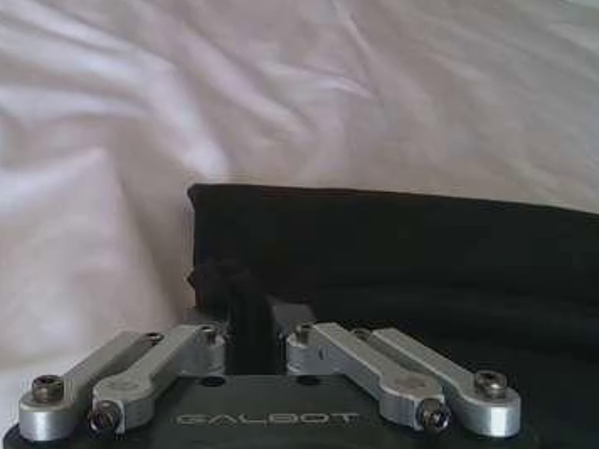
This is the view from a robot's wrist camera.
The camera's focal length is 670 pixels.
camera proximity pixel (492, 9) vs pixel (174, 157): pixel (174, 157)
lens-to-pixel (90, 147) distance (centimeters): 33.7
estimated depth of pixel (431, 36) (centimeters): 77.4
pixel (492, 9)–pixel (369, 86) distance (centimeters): 59.1
